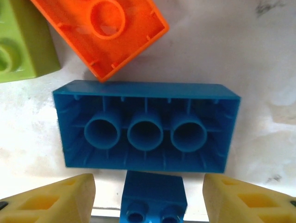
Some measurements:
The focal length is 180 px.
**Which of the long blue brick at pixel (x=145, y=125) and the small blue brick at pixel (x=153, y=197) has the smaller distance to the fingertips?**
The small blue brick

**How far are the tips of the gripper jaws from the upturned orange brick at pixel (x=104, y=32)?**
7.2 centimetres

